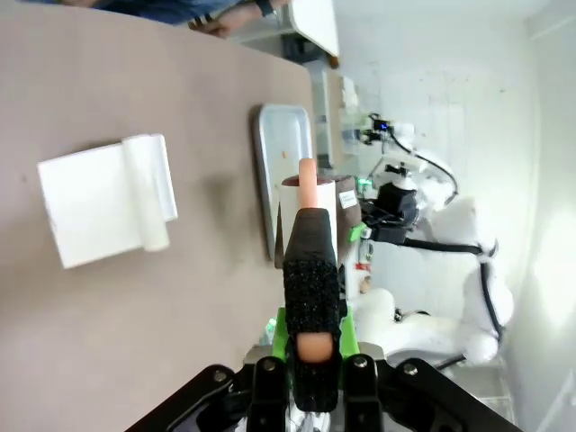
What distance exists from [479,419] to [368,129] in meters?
2.117

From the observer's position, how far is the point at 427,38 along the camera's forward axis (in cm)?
292.2

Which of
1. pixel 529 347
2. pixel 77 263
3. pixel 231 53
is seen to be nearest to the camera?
pixel 77 263

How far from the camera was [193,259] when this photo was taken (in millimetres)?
462

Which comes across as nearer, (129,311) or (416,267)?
(129,311)

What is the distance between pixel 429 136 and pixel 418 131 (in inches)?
5.13

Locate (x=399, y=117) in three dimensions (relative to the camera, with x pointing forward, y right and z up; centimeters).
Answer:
(333.8, 121.3, 113.6)

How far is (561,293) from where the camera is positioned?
7.297 feet

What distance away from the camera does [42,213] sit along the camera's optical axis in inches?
9.41

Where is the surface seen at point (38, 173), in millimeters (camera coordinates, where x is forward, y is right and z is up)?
(232, -227, 43)

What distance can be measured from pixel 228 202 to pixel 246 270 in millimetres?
143

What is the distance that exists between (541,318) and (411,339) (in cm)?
291.1

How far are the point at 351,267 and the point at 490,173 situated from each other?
2.212 metres

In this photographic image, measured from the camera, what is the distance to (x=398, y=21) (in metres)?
2.965

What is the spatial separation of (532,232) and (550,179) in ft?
2.436

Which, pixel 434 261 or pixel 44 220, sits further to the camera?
pixel 434 261

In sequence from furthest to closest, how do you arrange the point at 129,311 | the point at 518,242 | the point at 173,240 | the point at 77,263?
1. the point at 518,242
2. the point at 173,240
3. the point at 129,311
4. the point at 77,263

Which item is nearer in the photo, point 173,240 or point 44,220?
point 44,220

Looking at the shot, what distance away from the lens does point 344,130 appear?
208.4 cm

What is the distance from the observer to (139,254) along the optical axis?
1.185 feet

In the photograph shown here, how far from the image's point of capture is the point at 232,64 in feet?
1.768

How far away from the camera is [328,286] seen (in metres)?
0.110

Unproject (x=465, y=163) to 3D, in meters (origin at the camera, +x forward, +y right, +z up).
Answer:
(3.212, 1.953, 0.633)
